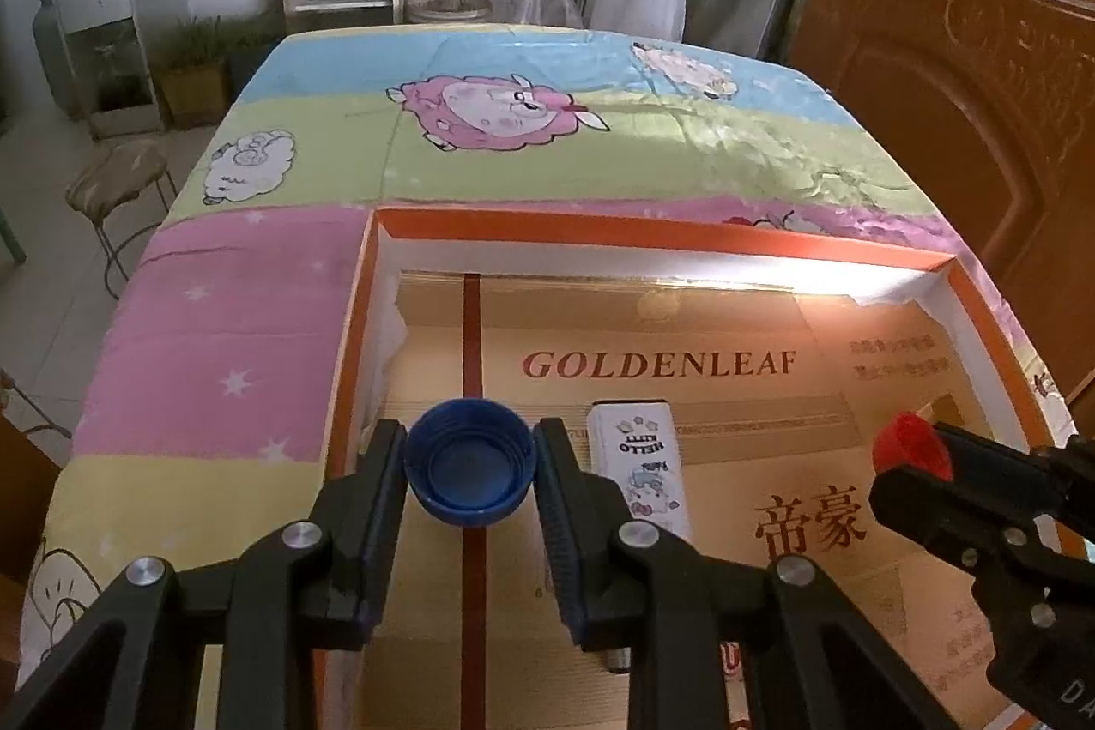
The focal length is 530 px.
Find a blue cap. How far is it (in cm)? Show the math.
Pixel: (470, 451)
Edge pixels: (469, 398), (469, 526)
Size in the image = 526 - 398 = 128 px
Actual size ≈ 2.9 cm
Distance = focal length · actual size / size in the image = 530 · 2.9 / 128 = 12.0 cm
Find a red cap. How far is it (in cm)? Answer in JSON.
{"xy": [909, 440], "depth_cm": 10.8}
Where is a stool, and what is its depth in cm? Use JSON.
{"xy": [117, 177], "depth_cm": 89.1}
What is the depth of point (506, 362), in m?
0.18
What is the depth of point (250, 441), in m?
0.15
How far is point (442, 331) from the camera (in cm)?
18.8
